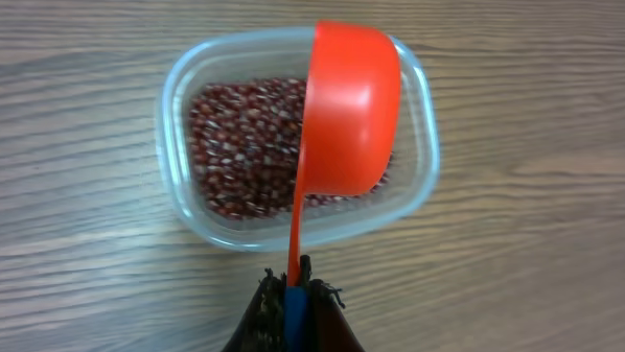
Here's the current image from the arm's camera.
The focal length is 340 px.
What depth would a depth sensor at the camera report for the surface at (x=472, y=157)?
31.2 centimetres
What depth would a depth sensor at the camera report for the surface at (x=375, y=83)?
10.0 centimetres
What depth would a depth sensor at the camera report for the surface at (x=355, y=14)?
28.2 centimetres
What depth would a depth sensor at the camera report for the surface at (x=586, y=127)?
36.1 centimetres
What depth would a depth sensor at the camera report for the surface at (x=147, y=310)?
22.1 centimetres
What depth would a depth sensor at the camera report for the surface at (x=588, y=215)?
35.4 centimetres
